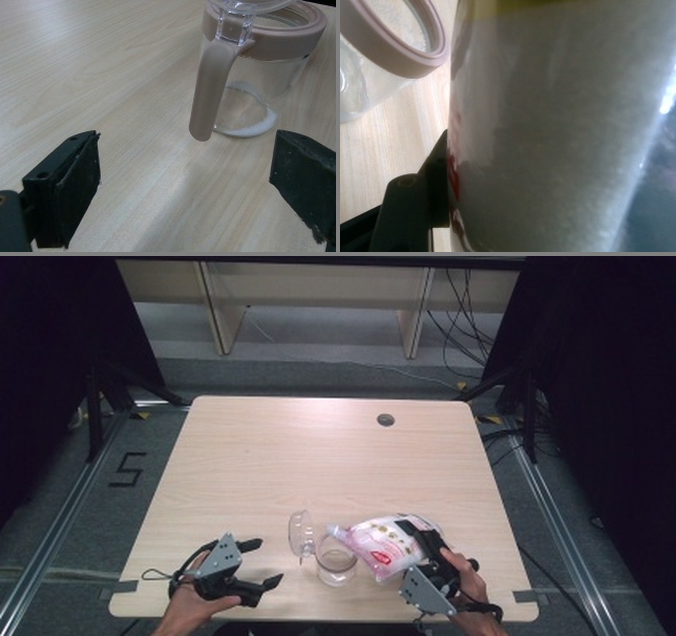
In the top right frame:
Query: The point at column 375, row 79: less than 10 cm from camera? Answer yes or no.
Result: no
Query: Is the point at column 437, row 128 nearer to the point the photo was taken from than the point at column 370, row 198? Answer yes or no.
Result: no
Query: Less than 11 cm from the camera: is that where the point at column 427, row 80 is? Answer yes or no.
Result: no
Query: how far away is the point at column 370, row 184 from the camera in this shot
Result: around 16.3 cm
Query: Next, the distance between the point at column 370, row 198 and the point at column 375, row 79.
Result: around 9.0 cm
